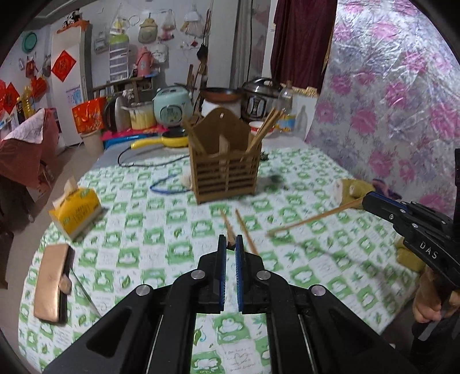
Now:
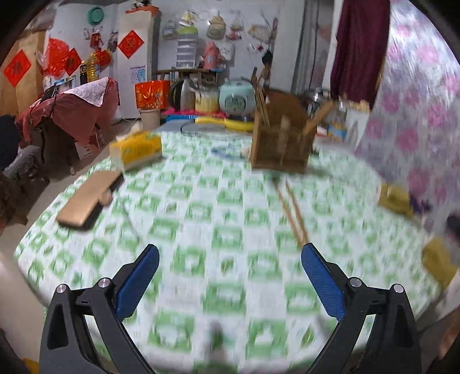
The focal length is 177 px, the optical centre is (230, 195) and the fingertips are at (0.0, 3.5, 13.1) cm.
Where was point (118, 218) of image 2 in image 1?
[83, 306]
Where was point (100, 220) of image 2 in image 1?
[70, 310]
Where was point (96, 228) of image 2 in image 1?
[70, 319]
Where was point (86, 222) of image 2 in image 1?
[59, 315]
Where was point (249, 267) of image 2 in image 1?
[216, 332]
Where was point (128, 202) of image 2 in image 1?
[85, 282]
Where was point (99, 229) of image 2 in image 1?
[73, 320]
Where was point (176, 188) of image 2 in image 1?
[124, 253]
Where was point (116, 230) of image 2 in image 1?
[87, 320]
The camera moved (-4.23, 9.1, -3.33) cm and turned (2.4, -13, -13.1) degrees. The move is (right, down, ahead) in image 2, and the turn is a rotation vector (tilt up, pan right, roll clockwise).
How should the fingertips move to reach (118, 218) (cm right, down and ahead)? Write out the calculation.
In image 1: (83, 306)
Lens distortion: too large to triangulate
Estimated depth ≈ 23.5 cm
Right of the camera ≈ -17.5 cm
Down from the camera ≈ 3.5 cm
From the fingertips = (right, down, depth) - fingertips = (-17.5, 3.5, 23.5) - (0.0, 3.5, 13.1) = (-17.5, 0.0, 10.4) cm
Would the fingertips close on that exact spot? no
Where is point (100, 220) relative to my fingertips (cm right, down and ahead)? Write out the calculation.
In image 1: (70, 310)
Lens distortion: too large to triangulate
Estimated depth ≈ 22.8 cm
Right of the camera ≈ -21.1 cm
Down from the camera ≈ 3.9 cm
From the fingertips = (right, down, depth) - fingertips = (-21.1, 3.9, 22.8) - (0.0, 3.5, 13.1) = (-21.1, 0.4, 9.7) cm
Would the fingertips close on that exact spot? no
